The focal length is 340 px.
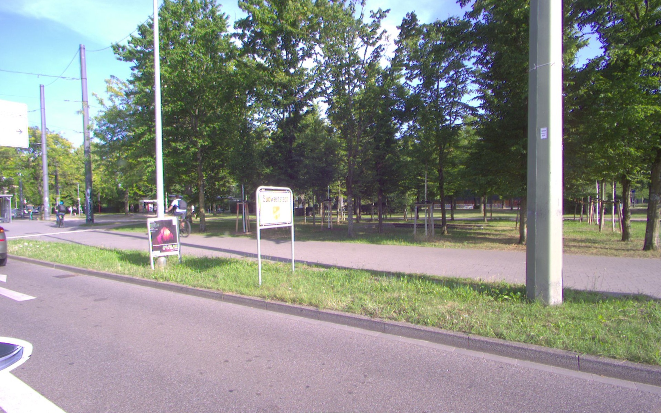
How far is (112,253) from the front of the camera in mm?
10365

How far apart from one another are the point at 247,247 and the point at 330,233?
4982 millimetres

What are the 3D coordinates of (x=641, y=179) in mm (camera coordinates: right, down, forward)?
(11751, -1206, 12794)

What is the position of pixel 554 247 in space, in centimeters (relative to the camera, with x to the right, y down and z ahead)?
(301, 45, 456)

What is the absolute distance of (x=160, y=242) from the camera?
8.19m

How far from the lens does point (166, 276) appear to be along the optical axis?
7067 millimetres

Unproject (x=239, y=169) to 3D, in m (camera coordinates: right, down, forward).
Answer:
(-4.38, -1.98, 16.28)

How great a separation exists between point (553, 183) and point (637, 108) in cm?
436

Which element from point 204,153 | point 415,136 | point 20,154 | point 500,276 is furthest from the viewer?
point 20,154

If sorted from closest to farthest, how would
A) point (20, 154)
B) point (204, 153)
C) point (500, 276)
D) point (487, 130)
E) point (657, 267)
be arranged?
point (500, 276)
point (657, 267)
point (487, 130)
point (204, 153)
point (20, 154)

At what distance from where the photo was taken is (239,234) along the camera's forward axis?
15174 mm

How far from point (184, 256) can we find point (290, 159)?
6.22 metres

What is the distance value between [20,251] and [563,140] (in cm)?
1578

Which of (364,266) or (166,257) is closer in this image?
(364,266)

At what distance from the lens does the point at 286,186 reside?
15.1m

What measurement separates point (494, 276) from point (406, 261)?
2.09 metres

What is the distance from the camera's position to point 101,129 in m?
21.9

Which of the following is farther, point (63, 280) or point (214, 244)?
point (214, 244)

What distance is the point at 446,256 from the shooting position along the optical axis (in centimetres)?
839

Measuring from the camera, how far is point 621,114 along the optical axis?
28.3ft

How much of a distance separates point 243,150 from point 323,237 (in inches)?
328

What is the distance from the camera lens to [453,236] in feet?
44.2

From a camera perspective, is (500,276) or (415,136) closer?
(500,276)
